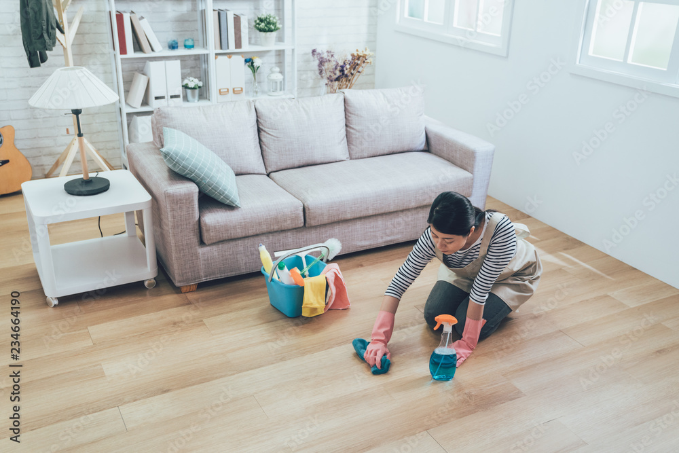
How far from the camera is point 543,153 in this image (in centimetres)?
381

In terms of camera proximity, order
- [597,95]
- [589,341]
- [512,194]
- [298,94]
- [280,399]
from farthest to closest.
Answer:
[298,94], [512,194], [597,95], [589,341], [280,399]

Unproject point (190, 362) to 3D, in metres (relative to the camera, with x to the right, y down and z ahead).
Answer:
(-0.62, 0.56, 2.47)

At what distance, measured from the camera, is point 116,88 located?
4.41 metres

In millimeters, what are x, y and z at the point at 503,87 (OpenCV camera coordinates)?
(1110, -938, 4039)

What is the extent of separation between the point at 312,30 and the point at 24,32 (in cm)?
228

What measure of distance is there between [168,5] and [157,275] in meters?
2.35

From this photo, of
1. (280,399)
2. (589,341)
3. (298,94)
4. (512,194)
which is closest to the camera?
(280,399)

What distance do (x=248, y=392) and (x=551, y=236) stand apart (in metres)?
2.28

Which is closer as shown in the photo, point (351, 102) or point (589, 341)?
point (589, 341)

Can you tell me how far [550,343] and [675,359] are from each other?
51 cm

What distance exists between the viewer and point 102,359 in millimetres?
2465

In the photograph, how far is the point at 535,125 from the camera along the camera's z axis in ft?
12.6

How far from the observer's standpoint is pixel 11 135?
406 cm

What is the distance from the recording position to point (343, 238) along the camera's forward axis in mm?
3283

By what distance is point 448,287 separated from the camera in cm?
272

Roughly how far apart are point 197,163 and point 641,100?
234 cm

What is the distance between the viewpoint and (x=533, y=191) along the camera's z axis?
12.9ft

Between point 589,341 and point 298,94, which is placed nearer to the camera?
point 589,341

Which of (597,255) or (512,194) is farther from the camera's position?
(512,194)

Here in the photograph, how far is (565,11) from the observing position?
350 centimetres

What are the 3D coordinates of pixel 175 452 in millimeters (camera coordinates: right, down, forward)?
(-552, 761, 2008)

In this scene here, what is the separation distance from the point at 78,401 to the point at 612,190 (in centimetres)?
293
